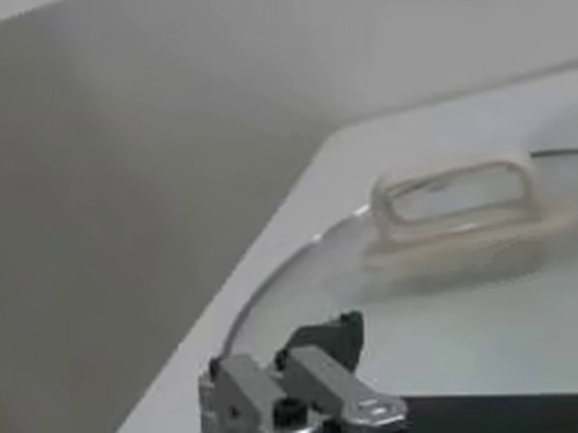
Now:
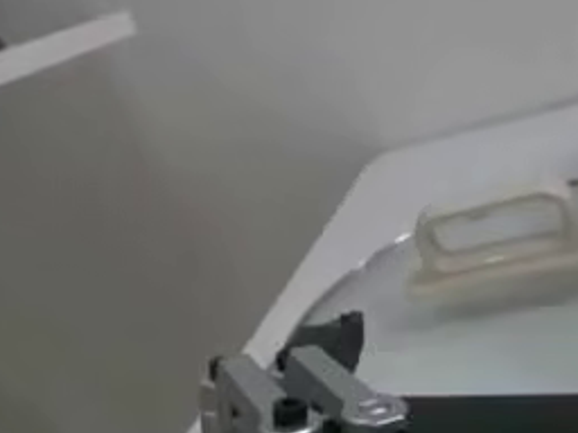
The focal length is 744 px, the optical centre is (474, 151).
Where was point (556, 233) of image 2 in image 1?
[517, 202]
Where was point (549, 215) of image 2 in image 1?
[510, 183]
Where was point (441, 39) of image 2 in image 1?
[405, 9]
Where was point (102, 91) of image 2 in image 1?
[52, 59]
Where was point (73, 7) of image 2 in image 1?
out of view
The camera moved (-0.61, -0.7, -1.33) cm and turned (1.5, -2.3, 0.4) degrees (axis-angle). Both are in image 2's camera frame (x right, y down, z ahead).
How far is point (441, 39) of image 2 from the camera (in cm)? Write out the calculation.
Same point in image 1: (405, 9)
Lens distortion: small
Corrected for the turn = (405, 9) rotated by (-1.5, 2.3, -0.4) degrees = (434, 30)
Parallax in y = 30 - 39 = -9 px, too small to triangulate
Depth by eye ≈ 71.9 cm
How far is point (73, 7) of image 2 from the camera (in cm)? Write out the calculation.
Same point in image 1: out of view, so can't triangulate
Depth by eye ≈ 74.7 cm
